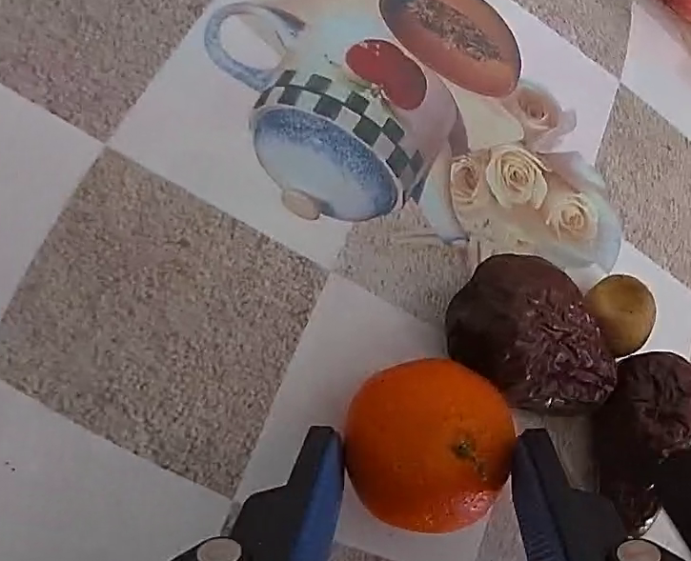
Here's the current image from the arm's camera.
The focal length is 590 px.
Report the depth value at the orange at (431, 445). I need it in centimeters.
Roughly 11.2 centimeters.
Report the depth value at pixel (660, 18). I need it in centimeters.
Roughly 23.0 centimeters.
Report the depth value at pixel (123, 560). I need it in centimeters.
Roughly 11.3 centimeters.
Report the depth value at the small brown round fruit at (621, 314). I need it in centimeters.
Roughly 15.4 centimeters.
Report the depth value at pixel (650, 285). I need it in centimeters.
Roughly 18.5 centimeters.
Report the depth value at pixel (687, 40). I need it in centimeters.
Roughly 23.5 centimeters.
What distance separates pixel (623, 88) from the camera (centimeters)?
Roughly 19.9 centimeters.
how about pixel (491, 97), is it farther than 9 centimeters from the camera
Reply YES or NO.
YES.
